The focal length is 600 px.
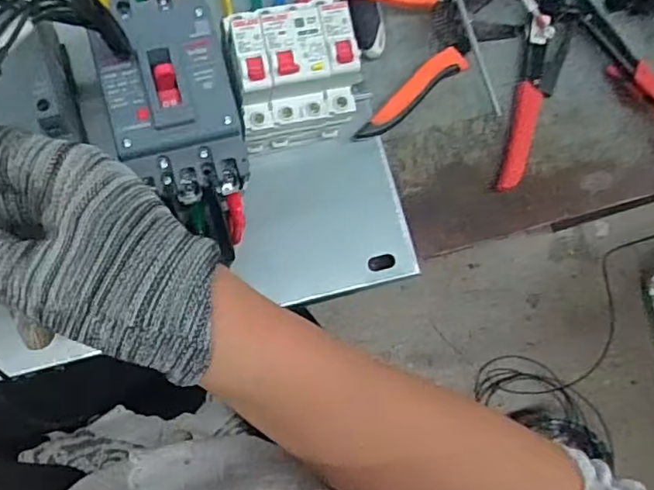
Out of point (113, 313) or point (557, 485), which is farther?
point (557, 485)

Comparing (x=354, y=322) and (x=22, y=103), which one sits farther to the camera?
(x=354, y=322)

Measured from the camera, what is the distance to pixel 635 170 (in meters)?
0.494

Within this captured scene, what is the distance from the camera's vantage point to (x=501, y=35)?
494 millimetres

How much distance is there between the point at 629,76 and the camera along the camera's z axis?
499mm

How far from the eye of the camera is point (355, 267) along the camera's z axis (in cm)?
42.9

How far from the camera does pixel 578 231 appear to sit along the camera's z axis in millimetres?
1317

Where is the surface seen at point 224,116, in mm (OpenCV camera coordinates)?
(-62, -75, 352)

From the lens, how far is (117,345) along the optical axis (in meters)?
0.204

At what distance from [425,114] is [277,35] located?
14.9 cm

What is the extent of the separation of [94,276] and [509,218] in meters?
0.347

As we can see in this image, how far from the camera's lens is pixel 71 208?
0.680ft

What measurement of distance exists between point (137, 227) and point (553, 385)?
106.4 centimetres

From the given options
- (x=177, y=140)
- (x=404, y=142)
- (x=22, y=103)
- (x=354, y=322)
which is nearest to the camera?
(x=22, y=103)

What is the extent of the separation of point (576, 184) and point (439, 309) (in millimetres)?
735

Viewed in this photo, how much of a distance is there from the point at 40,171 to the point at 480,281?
1.093m

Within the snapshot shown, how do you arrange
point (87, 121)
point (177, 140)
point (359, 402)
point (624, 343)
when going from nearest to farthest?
1. point (359, 402)
2. point (177, 140)
3. point (87, 121)
4. point (624, 343)

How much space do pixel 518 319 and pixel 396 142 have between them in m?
0.861

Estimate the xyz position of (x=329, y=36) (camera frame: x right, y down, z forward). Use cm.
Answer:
(-0.1, -12.4, 37.0)

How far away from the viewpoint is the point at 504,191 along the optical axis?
1.528ft

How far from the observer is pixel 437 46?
47.6cm

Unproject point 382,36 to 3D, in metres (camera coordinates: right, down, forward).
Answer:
(0.036, -0.150, 0.453)

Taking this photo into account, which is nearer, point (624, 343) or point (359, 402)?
point (359, 402)
